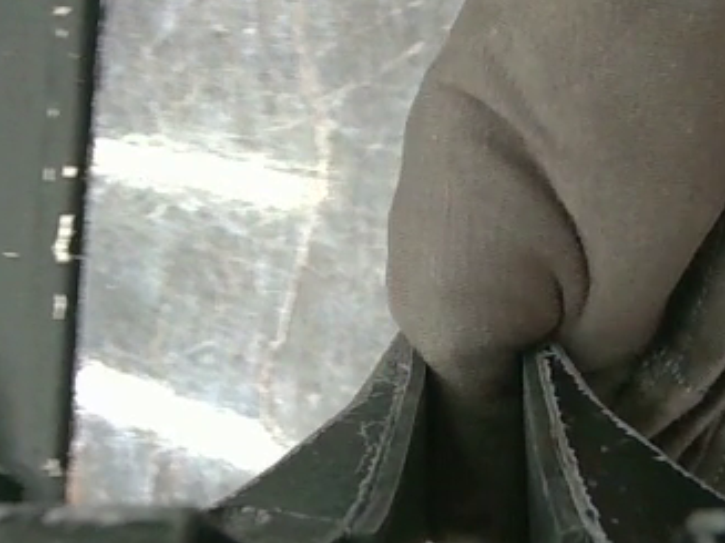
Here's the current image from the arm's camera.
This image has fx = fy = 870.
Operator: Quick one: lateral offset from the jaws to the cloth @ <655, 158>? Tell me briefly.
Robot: Lining my fingers up with the cloth @ <655, 158> takes a sideways move of 2.3 centimeters right.
